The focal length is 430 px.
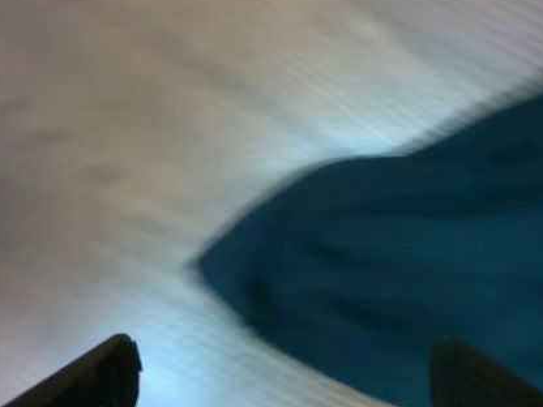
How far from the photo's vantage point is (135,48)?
0.874ft

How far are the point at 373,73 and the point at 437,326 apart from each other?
155 mm

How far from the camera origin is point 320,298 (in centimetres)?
25.7

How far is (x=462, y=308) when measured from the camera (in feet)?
0.810

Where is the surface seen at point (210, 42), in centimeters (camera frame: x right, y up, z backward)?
(-3.7, 9.9, -26.1)

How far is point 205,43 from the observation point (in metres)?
0.261

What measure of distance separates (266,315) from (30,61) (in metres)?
0.221

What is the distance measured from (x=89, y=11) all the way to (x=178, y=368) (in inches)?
9.19

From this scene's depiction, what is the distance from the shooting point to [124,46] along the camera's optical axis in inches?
10.52

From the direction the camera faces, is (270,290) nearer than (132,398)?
No

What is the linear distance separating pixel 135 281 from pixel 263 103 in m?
0.138

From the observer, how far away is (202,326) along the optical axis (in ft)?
0.876

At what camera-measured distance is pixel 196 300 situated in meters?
0.267

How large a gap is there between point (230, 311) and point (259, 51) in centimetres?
16.1

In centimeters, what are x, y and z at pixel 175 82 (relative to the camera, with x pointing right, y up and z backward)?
(-5.9, 7.5, -26.4)

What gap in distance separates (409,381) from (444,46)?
0.201 meters

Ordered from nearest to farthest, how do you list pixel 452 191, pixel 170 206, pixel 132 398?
pixel 132 398, pixel 452 191, pixel 170 206

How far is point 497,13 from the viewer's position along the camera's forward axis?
240 millimetres

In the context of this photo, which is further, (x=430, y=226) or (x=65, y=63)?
(x=65, y=63)

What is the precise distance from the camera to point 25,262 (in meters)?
0.280

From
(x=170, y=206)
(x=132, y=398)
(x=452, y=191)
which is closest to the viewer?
(x=132, y=398)

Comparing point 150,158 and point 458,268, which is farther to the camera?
point 150,158

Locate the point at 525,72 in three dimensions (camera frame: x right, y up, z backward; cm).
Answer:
(14.7, 7.6, -23.9)
